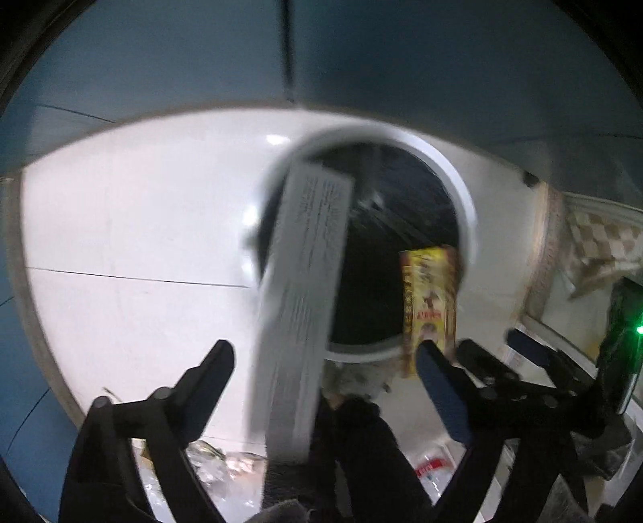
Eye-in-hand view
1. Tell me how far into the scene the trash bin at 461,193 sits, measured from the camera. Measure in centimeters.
22.8
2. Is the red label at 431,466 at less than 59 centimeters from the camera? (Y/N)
N.
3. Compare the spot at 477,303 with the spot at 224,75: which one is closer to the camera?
spot at 224,75
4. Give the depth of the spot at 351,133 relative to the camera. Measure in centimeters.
22.4
